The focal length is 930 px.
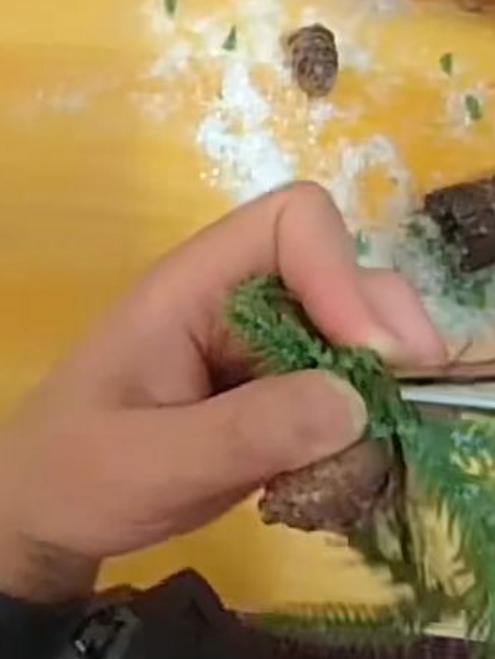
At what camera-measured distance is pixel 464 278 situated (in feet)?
1.421

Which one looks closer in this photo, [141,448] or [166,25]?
[141,448]

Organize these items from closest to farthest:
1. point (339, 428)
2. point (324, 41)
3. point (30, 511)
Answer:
point (339, 428), point (30, 511), point (324, 41)

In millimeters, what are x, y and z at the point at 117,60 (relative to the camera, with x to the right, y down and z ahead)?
(-66, -136, 460)

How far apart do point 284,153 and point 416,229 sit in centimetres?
7.2

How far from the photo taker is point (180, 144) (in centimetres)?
45.0

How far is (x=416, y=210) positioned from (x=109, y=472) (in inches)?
10.87

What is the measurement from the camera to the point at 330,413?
7.30 inches

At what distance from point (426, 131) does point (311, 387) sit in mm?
301

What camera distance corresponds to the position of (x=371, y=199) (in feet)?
1.469

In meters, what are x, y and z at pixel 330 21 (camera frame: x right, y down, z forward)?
(0.043, -0.158, 0.470)

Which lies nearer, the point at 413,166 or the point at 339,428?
the point at 339,428

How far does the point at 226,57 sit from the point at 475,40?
0.414 ft

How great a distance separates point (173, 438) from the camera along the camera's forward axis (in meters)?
0.197

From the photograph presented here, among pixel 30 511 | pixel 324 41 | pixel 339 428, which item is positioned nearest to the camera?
pixel 339 428

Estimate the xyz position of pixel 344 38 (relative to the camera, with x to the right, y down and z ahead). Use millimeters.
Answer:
(50, -148, 467)

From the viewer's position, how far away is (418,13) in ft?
1.536

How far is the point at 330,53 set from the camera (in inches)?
17.69

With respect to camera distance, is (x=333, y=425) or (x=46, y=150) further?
(x=46, y=150)

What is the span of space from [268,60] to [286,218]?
29.2 cm

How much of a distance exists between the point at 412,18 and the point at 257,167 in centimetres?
11.4

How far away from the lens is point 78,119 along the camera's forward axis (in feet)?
1.488

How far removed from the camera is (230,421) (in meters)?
0.192
